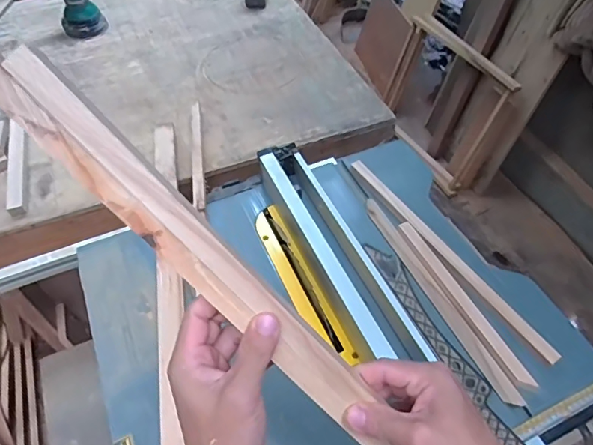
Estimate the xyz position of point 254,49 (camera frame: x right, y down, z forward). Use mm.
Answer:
(-117, -482, 1302)

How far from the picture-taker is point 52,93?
0.270m

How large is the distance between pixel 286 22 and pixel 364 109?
0.488m

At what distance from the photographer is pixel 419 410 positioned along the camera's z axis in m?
0.355

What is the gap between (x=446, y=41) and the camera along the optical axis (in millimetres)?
2041

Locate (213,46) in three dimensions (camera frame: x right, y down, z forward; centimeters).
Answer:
(-23.3, -49.2, 131.3)

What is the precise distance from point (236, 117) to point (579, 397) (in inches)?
33.55

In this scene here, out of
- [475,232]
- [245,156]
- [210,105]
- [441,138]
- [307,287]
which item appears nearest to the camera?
[307,287]

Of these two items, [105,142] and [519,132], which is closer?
[105,142]

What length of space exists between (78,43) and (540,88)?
1.628 metres

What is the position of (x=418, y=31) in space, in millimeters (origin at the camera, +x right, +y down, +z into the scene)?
(575, -902, 2188)

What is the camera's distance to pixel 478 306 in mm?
718

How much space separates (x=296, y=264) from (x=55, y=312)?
0.839 m

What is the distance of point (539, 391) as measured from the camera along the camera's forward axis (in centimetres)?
64.2

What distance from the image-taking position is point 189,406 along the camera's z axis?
1.030ft

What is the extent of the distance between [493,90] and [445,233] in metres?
1.374

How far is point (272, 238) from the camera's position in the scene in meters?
0.829

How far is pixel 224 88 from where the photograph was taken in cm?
118.2

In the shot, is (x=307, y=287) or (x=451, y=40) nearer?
(x=307, y=287)

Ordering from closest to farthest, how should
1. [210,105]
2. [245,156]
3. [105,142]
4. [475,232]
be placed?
[105,142] < [245,156] < [210,105] < [475,232]

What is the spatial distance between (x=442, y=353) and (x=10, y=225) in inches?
32.34

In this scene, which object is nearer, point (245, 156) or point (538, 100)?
point (245, 156)

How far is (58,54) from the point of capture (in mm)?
1308
